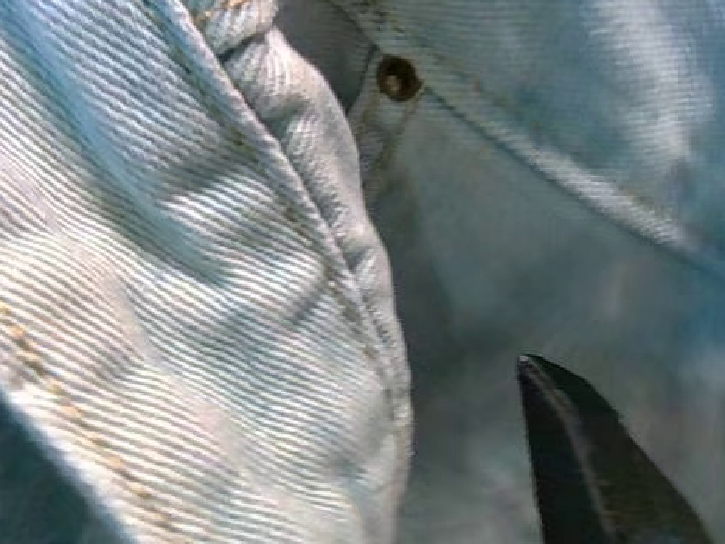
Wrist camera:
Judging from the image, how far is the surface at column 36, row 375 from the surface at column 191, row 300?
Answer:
1.7 cm.
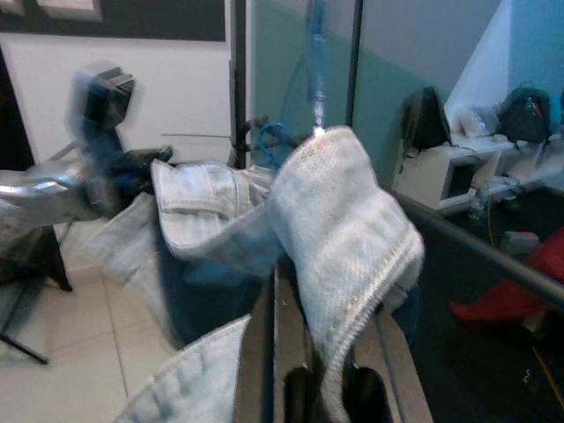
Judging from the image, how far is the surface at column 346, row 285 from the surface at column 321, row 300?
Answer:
0.6 cm.
